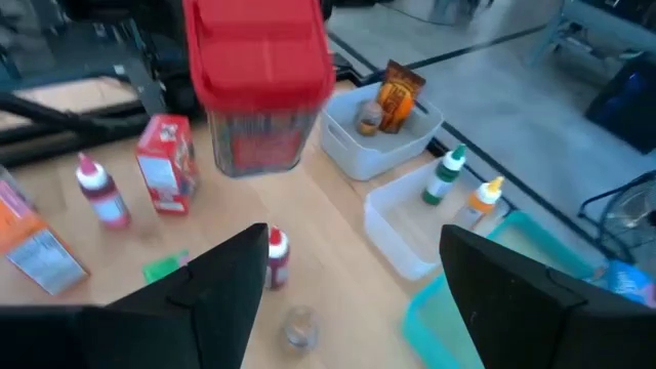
Operator: fingertips to the red-lidded container @ (262, 75) under 0.047 m?
Robot: no
Operator: fingertips to the red bottle @ (94, 179) under 0.5 m?
Robot: yes
